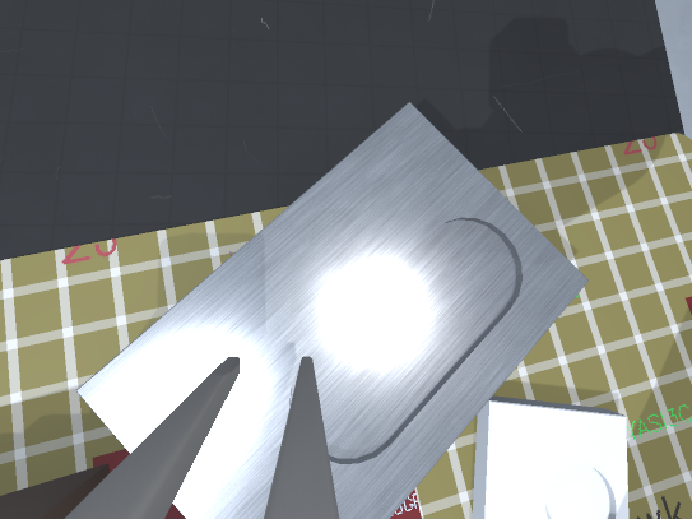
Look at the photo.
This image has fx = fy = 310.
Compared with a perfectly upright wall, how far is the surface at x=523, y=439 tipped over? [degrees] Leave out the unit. 90
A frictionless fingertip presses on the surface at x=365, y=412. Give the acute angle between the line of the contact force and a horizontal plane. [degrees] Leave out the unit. 90
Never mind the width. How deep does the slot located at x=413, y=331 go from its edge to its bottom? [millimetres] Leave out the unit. 4
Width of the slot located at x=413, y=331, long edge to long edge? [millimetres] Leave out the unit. 48
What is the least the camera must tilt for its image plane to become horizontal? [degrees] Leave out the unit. 10
